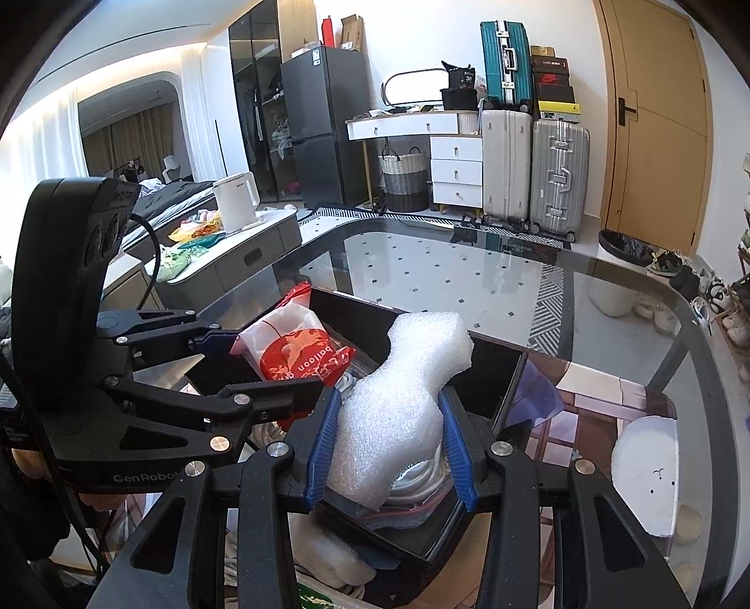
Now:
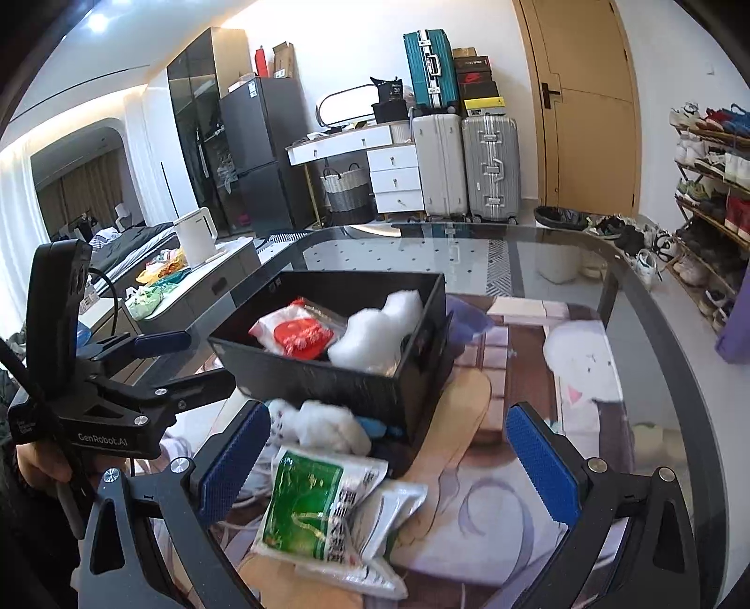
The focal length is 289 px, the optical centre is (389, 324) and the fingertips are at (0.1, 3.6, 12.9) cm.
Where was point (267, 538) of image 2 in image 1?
out of view
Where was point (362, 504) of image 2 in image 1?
out of view
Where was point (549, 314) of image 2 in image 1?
[625, 401]
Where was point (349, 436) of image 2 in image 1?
[346, 577]
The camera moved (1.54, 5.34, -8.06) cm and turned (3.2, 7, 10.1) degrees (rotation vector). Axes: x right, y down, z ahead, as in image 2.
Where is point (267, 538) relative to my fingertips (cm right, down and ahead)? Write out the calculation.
Match in image 1: out of view, so can't triangulate
Estimated depth ≈ 12.4 cm
Right of the camera ≈ -7.2 cm
Down from the camera ≈ 12.7 cm
From the fingertips = (right, down, depth) - fingertips = (-7.2, 12.7, 12.4) - (0.1, 3.6, 12.9) = (-7.3, 9.1, -0.5) cm
Between the fingers? no
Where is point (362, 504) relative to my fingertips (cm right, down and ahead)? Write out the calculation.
Match in image 1: out of view, so can't triangulate
Estimated depth ≈ 14.3 cm
Right of the camera ≈ -1.5 cm
Down from the camera ≈ 10.4 cm
From the fingertips = (right, down, depth) - fingertips = (-1.5, 10.4, 14.3) - (0.1, 3.6, 12.9) = (-1.6, 6.8, 1.4) cm
Between the fingers? no
